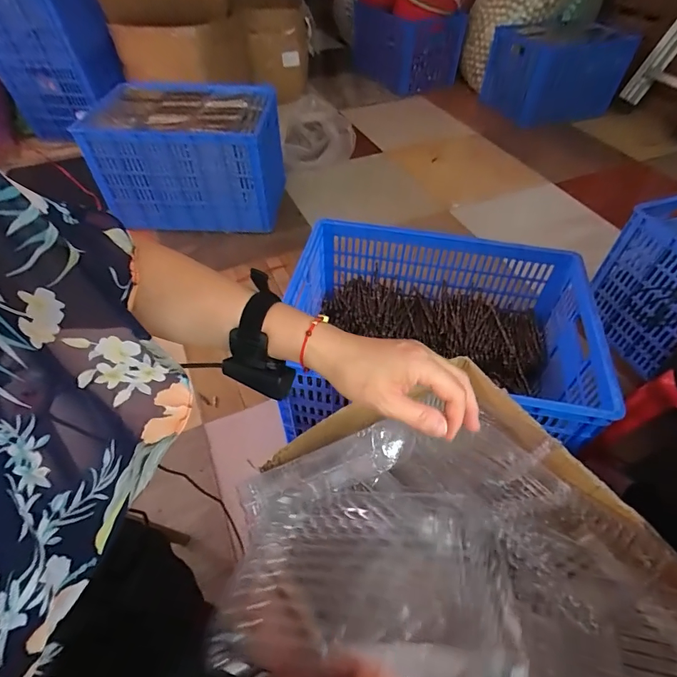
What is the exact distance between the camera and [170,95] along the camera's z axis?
59.84 inches

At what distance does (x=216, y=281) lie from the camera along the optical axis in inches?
15.47

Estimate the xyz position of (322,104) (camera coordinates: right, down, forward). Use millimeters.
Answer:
(-81, -1183, 2029)

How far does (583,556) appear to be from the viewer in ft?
1.55

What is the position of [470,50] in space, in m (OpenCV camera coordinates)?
(0.778, -1.696, 2.338)

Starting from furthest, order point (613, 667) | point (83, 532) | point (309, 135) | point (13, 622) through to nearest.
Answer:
point (309, 135), point (613, 667), point (83, 532), point (13, 622)

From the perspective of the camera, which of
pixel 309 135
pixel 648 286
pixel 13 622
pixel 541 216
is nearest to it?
pixel 13 622

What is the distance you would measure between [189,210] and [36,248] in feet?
4.68

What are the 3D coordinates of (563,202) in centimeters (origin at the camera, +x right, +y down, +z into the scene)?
(94.3, -56.7, 166.8)

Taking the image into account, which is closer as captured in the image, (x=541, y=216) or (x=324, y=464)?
(x=324, y=464)

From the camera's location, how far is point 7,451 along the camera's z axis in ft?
0.79

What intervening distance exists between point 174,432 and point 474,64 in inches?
106.05

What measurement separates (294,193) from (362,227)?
927 mm

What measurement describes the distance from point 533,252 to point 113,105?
153.7cm

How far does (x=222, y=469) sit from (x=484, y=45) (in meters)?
2.60

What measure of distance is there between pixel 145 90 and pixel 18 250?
1.65m

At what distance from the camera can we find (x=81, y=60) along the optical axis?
1.79 meters

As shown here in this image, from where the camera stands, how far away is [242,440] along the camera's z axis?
45.21 inches

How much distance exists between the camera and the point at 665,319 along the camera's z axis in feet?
3.51

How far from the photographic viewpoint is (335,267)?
1121mm

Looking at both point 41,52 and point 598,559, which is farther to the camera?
point 41,52

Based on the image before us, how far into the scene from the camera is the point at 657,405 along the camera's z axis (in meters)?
0.78
